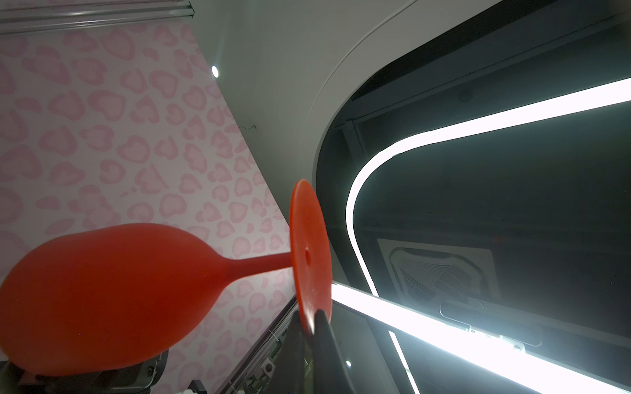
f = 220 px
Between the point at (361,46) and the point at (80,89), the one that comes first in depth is the point at (80,89).
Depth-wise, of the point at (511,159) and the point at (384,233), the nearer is the point at (511,159).
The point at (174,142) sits 0.67 m from the camera.
